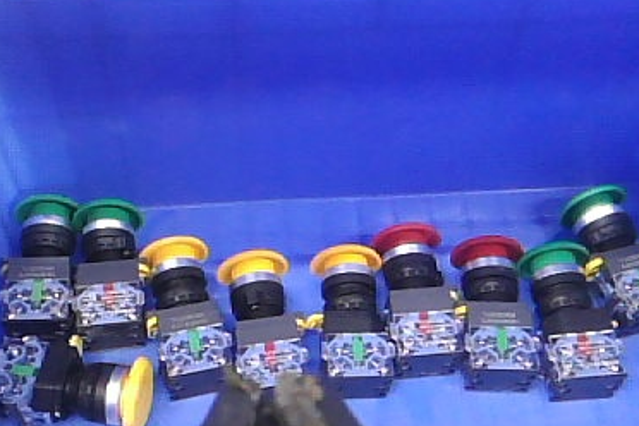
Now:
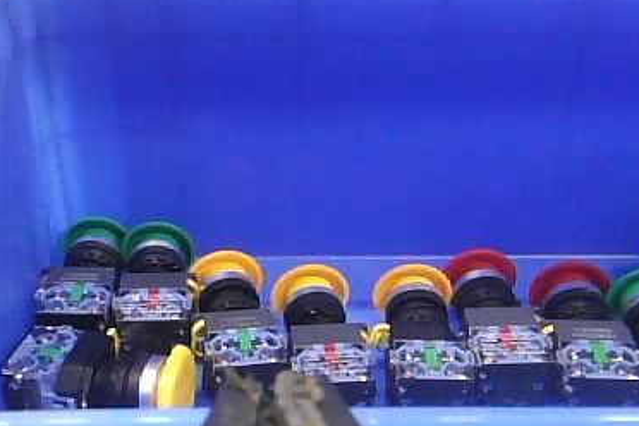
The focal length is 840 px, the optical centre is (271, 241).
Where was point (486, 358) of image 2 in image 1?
[405, 348]
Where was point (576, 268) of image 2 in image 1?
[493, 243]
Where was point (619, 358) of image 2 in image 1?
[518, 343]
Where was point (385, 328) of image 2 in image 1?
[319, 318]
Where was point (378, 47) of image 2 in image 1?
[315, 39]
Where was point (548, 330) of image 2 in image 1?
[461, 311]
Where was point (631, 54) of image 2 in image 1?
[567, 36]
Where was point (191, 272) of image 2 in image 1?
[142, 257]
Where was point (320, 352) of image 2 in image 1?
[261, 352]
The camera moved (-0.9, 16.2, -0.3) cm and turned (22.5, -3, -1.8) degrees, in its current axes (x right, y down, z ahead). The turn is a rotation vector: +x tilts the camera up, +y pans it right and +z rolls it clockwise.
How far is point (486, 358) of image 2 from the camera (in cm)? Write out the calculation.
Match in image 1: (405, 348)
Lens distortion: small
Without the rotation = (405, 348) rotated by (-22.5, 3, 1.8) degrees = (464, 731)
Parallax in y = 731 − 358 = 373 px
Pixels from centre = 731 − 241 = 490 px
Depth = (focal length × move down − pixels from centre × move ahead) ÷ parallax = (840 × 16.2 − 490 × (-0.3)) ÷ 373 = (13608 − (-147)) ÷ 373 = 13755 ÷ 373 = 36.9 cm
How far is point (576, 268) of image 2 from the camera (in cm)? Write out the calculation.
Match in image 1: (493, 243)
Lens distortion: small
Without the rotation = (493, 243) rotated by (-22.5, 3, 1.8) degrees = (557, 603)
Parallax in y = 603 − 268 = 335 px
Pixels from centre = 603 − 241 = 362 px
Depth = (focal length × move down − pixels from centre × move ahead) ÷ parallax = (840 × 16.2 − 362 × (-0.3)) ÷ 335 = (13608 − (-108.6)) ÷ 335 = 13716.6 ÷ 335 = 40.9 cm
